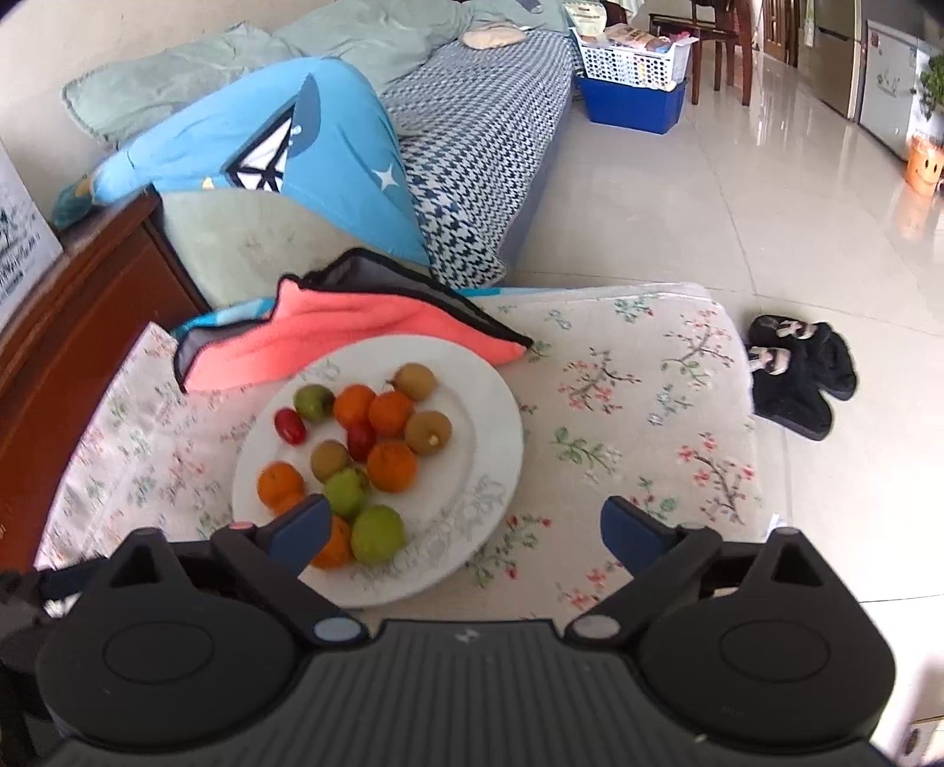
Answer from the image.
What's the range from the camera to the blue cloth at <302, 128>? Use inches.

12 in

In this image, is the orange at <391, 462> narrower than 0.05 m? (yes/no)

Yes

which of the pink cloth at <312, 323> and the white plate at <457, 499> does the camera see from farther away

The pink cloth

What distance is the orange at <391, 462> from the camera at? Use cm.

25 cm

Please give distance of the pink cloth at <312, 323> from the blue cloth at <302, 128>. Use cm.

17 cm

